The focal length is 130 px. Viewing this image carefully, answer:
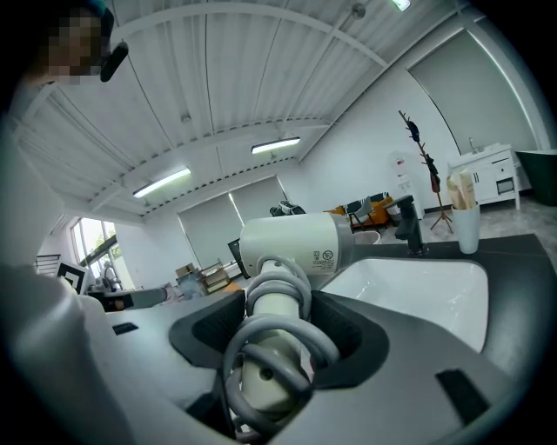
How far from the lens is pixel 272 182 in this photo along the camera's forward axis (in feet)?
14.719

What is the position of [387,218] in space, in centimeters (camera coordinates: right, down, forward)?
(220.4, -12.8, 221.6)

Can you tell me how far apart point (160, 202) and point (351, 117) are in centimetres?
538.1

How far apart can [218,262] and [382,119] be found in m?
5.267

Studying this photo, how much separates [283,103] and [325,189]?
290.0 cm

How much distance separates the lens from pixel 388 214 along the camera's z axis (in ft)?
7.230

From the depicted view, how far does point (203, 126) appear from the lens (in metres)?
1.622

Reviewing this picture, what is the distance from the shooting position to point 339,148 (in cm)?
301.2

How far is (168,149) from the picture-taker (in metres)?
1.642

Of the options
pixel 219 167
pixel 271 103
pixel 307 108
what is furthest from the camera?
pixel 219 167

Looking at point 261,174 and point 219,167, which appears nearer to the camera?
point 219,167

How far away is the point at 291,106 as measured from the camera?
1926mm

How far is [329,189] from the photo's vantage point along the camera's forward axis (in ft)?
13.091

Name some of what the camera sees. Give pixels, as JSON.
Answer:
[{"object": "black sink counter", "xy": [522, 252]}, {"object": "white hair dryer", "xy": [291, 246]}, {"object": "black faucet", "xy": [407, 222]}, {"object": "cup", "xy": [466, 228]}, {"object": "white basin", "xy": [417, 287]}]

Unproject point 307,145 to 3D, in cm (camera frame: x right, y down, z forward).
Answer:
(92.4, -256.1, 380.4)

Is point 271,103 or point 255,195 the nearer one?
point 271,103

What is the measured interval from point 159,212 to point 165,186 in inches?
51.05

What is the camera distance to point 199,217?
367.8 cm
